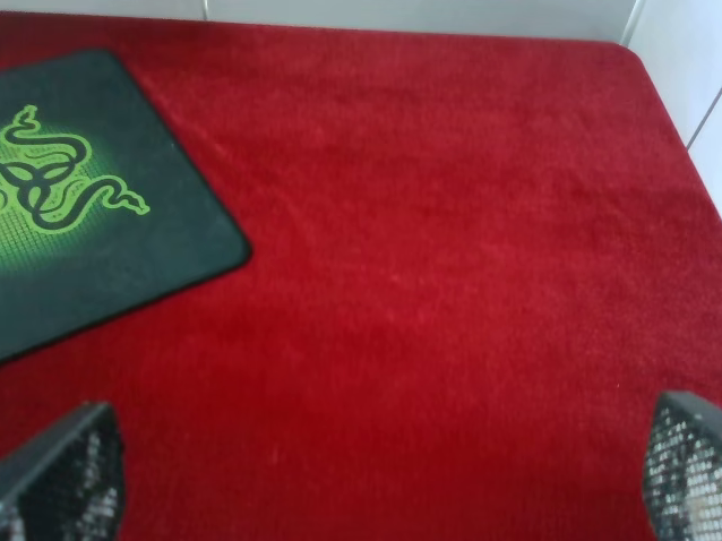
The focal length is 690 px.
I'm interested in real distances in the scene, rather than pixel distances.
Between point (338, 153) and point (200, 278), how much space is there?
0.157 m

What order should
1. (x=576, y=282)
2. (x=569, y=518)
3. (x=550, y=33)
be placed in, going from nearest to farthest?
1. (x=569, y=518)
2. (x=576, y=282)
3. (x=550, y=33)

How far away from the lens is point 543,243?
0.493m

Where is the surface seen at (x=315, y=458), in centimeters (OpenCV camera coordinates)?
(-2.5, 10.3, 37.9)

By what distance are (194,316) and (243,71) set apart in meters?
0.256

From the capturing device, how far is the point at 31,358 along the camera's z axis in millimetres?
407

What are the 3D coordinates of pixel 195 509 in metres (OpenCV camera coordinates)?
(-0.085, 0.123, 0.358)

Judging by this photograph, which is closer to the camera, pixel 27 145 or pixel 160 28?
pixel 27 145

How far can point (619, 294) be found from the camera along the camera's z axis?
0.468 m

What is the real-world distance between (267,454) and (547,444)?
15.8 centimetres

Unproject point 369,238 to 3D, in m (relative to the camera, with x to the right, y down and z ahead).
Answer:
(0.006, -0.023, 0.484)

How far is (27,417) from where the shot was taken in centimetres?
38.3

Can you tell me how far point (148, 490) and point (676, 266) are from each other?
0.374 meters

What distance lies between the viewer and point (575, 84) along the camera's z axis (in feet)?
2.025

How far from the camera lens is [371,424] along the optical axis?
0.394 metres

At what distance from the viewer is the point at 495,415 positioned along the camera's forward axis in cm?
40.3

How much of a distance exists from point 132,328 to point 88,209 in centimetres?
10.6

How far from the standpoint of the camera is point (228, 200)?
497 mm

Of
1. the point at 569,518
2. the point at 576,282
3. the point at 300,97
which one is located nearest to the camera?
the point at 569,518

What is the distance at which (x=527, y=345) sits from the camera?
0.436 m

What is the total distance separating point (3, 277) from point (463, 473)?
0.998 feet

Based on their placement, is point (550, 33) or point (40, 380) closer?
point (40, 380)

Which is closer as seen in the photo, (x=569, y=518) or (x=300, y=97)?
(x=569, y=518)
